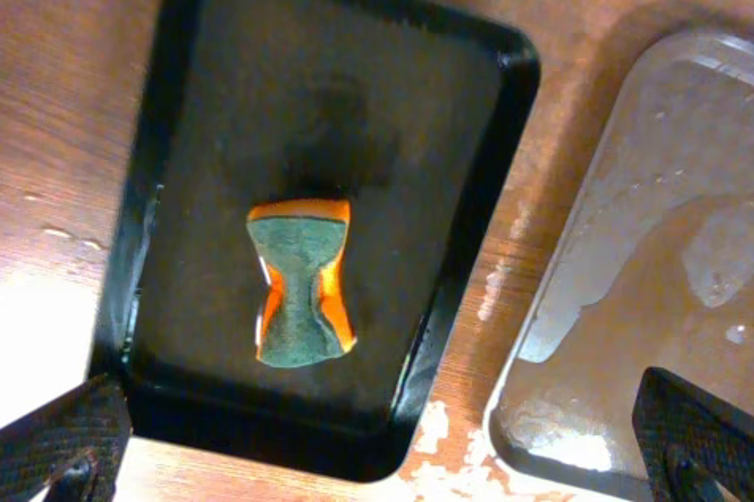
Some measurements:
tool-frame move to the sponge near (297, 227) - 4.6 cm to the left; 5.3 cm down; 17.3 cm forward.
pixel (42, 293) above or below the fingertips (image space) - Above.
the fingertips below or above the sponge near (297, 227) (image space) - Below.
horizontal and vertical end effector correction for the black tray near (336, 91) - 2.7 cm to the left; 0.9 cm up.
